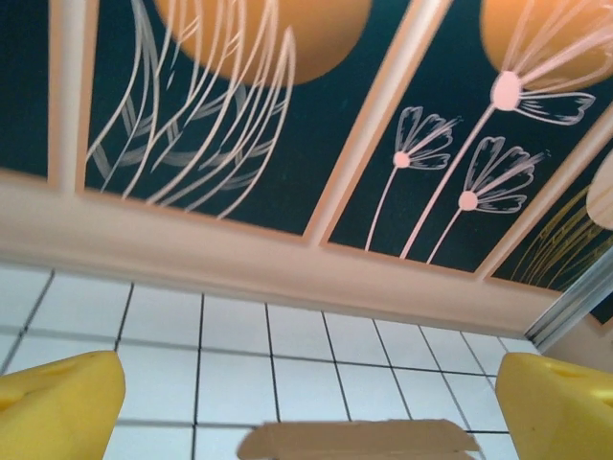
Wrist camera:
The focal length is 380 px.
I'm trying to tell which is farther from the camera, the point at <290, 311> or the point at <601, 307>.
=> It would be the point at <601, 307>.
How far is the point at <459, 37> from where the picture was taken? Round it.
=> It's roughly 45 cm from the lens.
Please report the distance between the lens and the point at <574, 246>. Round it.
=> Close to 71 cm.
In this image, is the point at <357, 47> over 20 cm away from the camera?
=> Yep
